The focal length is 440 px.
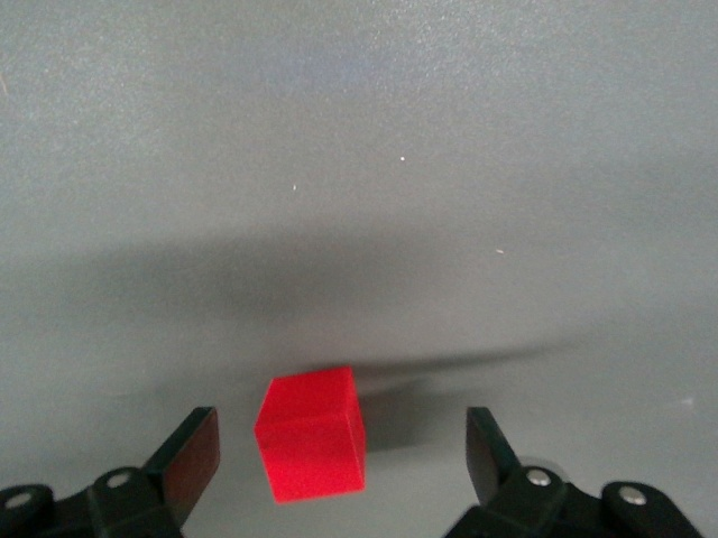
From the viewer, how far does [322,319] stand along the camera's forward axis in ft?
0.583

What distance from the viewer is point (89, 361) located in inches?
7.14

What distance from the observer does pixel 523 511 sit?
9.3 cm

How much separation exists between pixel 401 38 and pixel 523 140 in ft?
0.189

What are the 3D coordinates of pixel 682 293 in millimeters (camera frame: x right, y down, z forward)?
(132, 9, 176)

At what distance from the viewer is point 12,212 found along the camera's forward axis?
16.5 centimetres

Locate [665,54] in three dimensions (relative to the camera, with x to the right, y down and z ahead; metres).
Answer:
(0.109, -0.077, 0.154)

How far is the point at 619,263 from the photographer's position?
0.567 ft

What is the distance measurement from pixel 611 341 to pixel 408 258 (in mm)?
94

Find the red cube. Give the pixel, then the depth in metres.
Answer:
(311, 434), 0.144 metres

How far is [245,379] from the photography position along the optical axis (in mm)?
184

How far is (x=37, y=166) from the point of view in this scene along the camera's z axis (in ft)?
0.530

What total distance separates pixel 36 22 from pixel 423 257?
160 millimetres

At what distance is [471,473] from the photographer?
0.468 ft

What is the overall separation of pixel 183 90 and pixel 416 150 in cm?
8.7

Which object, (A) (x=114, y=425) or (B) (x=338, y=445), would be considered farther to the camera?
(A) (x=114, y=425)

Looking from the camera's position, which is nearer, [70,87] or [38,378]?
[70,87]

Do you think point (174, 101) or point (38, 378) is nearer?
point (174, 101)
